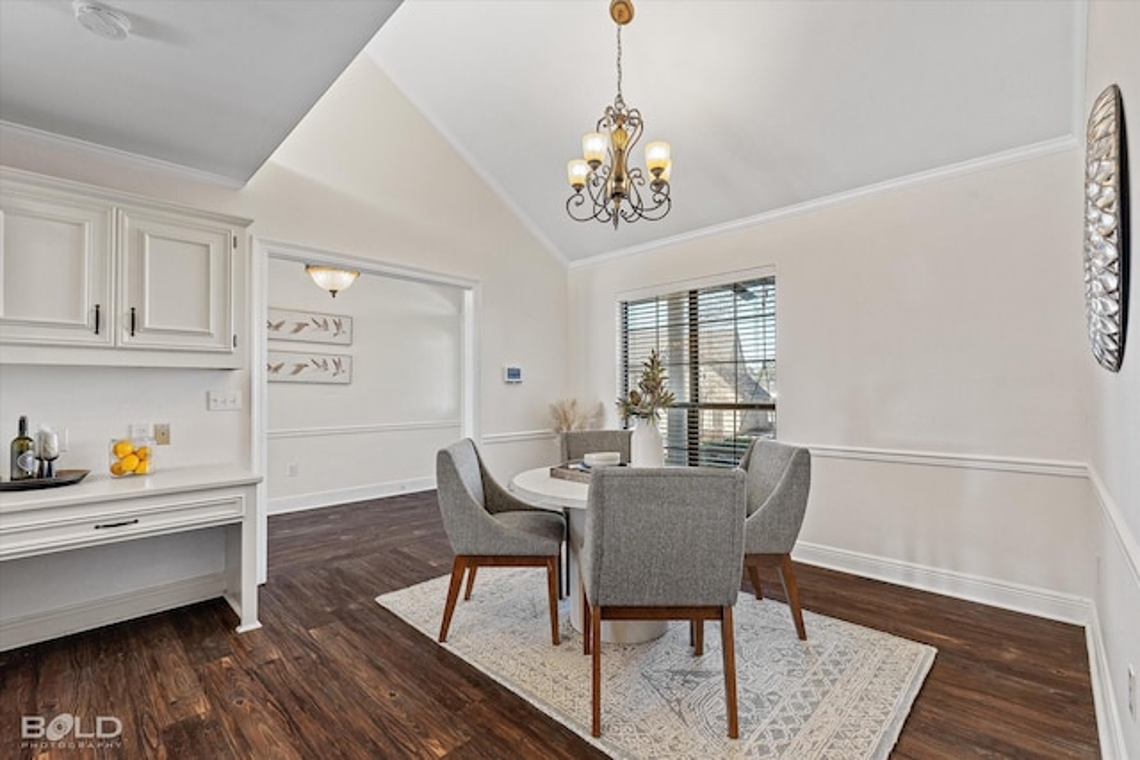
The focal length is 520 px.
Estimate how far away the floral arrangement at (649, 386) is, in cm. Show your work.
Endpoints: (660, 355), (621, 416)
True size ≈ 37.1 cm
Apparent size = √((660 − 621)² + (416 − 355)²) = 72 px
Depth = focal length × true size / apparent size = 520 × 37.1 / 72 = 267.9 cm
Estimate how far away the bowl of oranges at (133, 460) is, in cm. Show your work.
Endpoints: (111, 460), (152, 460)
True size ≈ 20.6 cm
Apparent size = 152 − 111 = 41 px
Depth = focal length × true size / apparent size = 520 × 20.6 / 41 = 261.3 cm
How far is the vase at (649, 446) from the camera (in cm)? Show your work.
Endpoints: (646, 418), (646, 467)
True size ≈ 24.9 cm
Apparent size = 467 − 418 = 49 px
Depth = focal length × true size / apparent size = 520 × 24.9 / 49 = 264.2 cm
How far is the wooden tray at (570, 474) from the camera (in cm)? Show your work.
Endpoints: (550, 468), (590, 474)
True size ≈ 20.2 cm
Apparent size = √((590 − 550)² + (474 − 468)²) = 40 px
Depth = focal length × true size / apparent size = 520 × 20.2 / 40 = 262.6 cm
